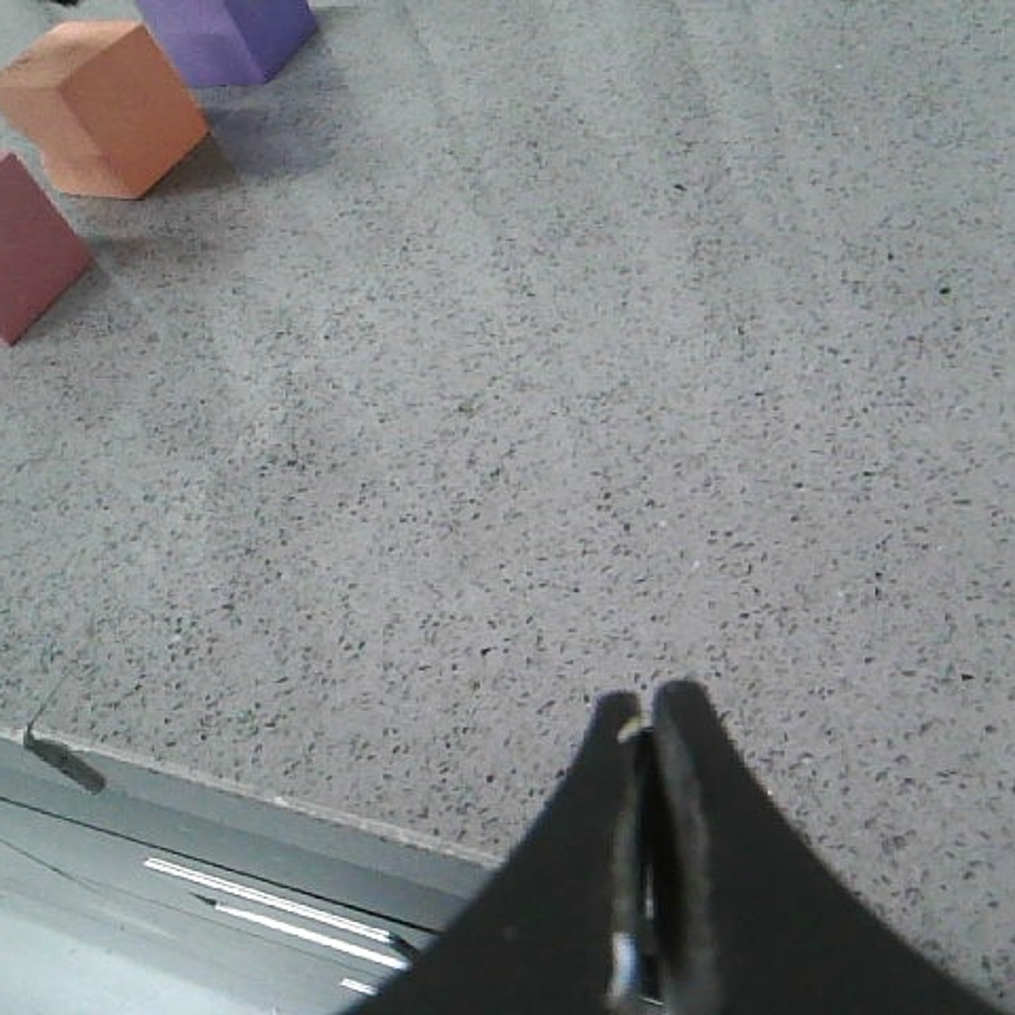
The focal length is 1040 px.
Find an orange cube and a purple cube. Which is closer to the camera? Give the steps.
Orange cube: pixel (91, 94), depth ≈ 48.7 cm
Purple cube: pixel (218, 41), depth ≈ 56.6 cm
Comparison: 48.7 < 56.6
Answer: orange cube
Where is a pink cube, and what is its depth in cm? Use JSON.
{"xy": [30, 254], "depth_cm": 46.0}
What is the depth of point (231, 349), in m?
0.420
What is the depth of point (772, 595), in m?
0.288
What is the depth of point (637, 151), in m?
0.447
